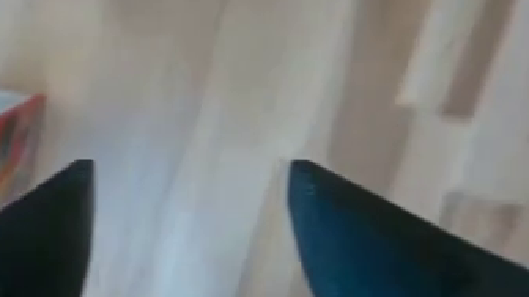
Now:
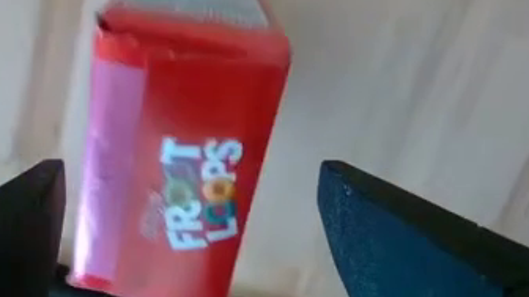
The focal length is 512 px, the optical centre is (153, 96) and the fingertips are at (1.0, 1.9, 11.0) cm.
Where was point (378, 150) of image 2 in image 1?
[140, 224]
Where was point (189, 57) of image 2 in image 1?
out of view
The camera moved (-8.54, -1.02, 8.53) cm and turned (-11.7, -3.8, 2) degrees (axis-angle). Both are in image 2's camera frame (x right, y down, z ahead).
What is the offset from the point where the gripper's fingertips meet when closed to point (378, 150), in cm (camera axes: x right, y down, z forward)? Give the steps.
In image 1: (140, 224)
Lens distortion: small
Without the rotation = (140, 224) rotated by (11.7, 3.8, -2) degrees = (177, 117)
Disparity in x = 177 - 378 = -201 px
Pixels from centre = 177 - 153 = 24 px
Depth = (focal length · move right - pixels from centre · move ahead) / disparity = (512 · (-8.54) - 24 · 8.53) / (-201) = (-4372.48 - 204.72) / (-201) = -4577.2 / (-201) = 22.8 cm
Right of the camera = (x - centre x) · depth / focal length = (378 - 153) · 22.8 / 512 = 10.0 cm
Down from the camera = (y - centre y) · depth / focal length = (150 - 96) · 22.8 / 512 = 2.4 cm
Offset = (right, down, depth) - fingertips = (10.0, 2.4, 22.8) - (1.0, 1.9, 11.0) = (9.0, 0.5, 11.8) cm
Would the fingertips close on that exact spot? no
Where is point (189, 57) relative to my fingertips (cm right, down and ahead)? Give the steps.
In image 1: out of view, so can't triangulate
Depth by eye ≈ 10.3 cm
Right of the camera = (x - centre x) · depth / focal length = (189 - 153) · 10.3 / 512 = 0.7 cm
Down from the camera = (y - centre y) · depth / focal length = (57 - 96) · 10.3 / 512 = -0.8 cm
Offset = (right, down, depth) - fingertips = (0.7, -0.8, 10.3) - (1.0, 1.9, 11.0) = (-0.3, -2.7, -0.7) cm
Would the fingertips close on that exact spot? no
